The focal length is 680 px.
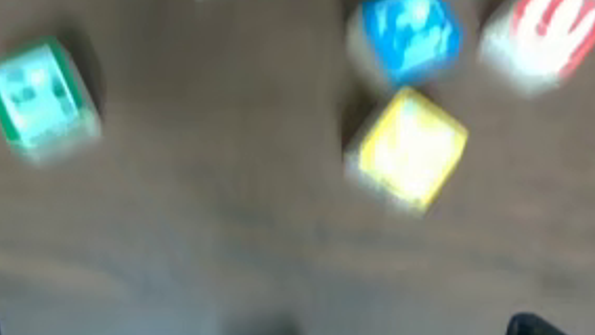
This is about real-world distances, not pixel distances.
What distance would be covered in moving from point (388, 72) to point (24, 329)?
0.553 ft

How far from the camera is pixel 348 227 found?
10.88 inches

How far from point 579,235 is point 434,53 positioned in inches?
3.97

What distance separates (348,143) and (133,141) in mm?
86

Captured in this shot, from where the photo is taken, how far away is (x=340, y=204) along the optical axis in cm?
27.6

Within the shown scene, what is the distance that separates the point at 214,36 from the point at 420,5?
82 mm

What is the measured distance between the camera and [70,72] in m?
0.235

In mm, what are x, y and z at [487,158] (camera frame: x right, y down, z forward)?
(77, -4, 285)

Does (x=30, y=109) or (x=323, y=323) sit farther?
(x=323, y=323)

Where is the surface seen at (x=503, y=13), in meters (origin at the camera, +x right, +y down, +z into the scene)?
(0.080, -0.060, 0.268)

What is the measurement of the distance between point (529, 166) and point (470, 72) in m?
0.045

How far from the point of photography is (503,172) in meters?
0.286

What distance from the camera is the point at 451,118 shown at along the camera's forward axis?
0.284 meters

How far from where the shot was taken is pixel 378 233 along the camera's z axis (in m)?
0.278

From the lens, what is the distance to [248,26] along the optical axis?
275mm

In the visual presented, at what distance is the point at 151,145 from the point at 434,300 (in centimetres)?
12.8

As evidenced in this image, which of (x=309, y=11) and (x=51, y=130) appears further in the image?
(x=309, y=11)

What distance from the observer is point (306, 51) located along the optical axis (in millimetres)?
278

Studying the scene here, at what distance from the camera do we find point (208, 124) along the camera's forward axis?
27.1 centimetres

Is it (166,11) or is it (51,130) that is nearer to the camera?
(51,130)

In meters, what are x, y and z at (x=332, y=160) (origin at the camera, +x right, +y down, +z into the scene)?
(0.013, -0.003, 0.277)
